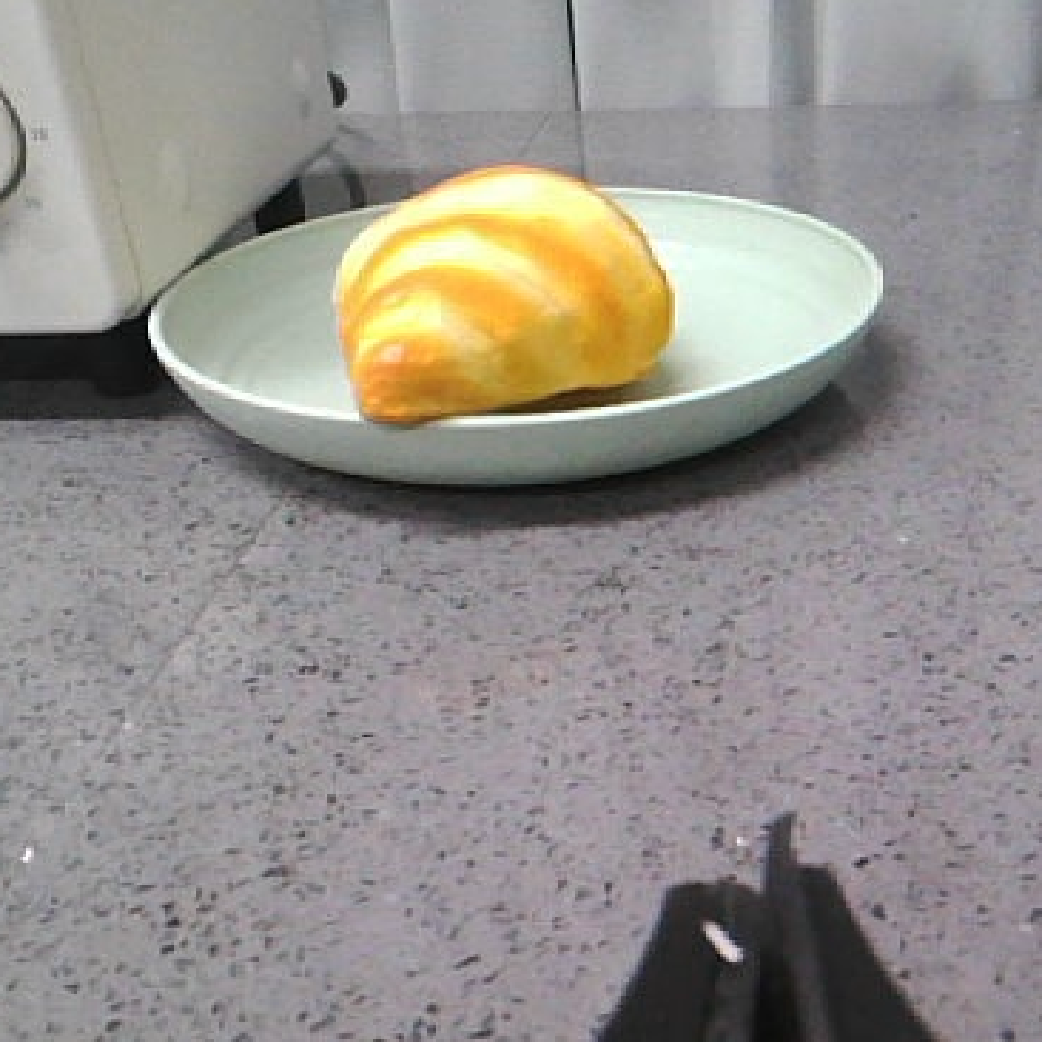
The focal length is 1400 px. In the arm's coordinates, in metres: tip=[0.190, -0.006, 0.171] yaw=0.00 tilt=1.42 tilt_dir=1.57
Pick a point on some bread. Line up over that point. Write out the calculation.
Bread: at (505, 291)
Where the gripper would land: below the picture
Error right in the picture: about -0.053 m
Error up in the picture: about 0.220 m
Picture right, in the arm's axes = (cos(yaw), sin(yaw)) = (cos(0.00), sin(0.00)) = (1.000, 0.000)
Picture up, in the arm's axes = (-sin(yaw), cos(yaw)) = (0.000, 1.000)
Move = error right * picture right + error up * picture up = -0.053 * (1.000, 0.000) + 0.220 * (0.000, 1.000) = (-0.053, 0.220) m
Target = tip + move = (0.190, -0.006) + (-0.053, 0.220) = (0.137, 0.214) m
Distance to move = sqrt((-0.053)^2 + 0.220^2) = 0.226 m
Lined up already (within 0.02 m)? 0.226 >= 0.02, so no
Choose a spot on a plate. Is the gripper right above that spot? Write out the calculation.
Plate: at (778, 294)
Where the gripper would land: below the picture
Error right in the picture: about 0.010 m
Error up in the picture: about 0.326 m
Picture right, in the arm's axes = (cos(yaw), sin(yaw)) = (cos(0.00), sin(0.00)) = (1.000, 0.000)
Picture up, in the arm's axes = (-sin(yaw), cos(yaw)) = (0.000, 1.000)
Move = error right * picture right + error up * picture up = 0.010 * (1.000, 0.000) + 0.326 * (0.000, 1.000) = (0.010, 0.326) m
Target = tip + move = (0.190, -0.006) + (0.010, 0.326) = (0.200, 0.320) m
Distance to move = sqrt(0.010^2 + 0.326^2) = 0.326 m
Lined up (within 0.02 m)? 0.326 >= 0.02, so no
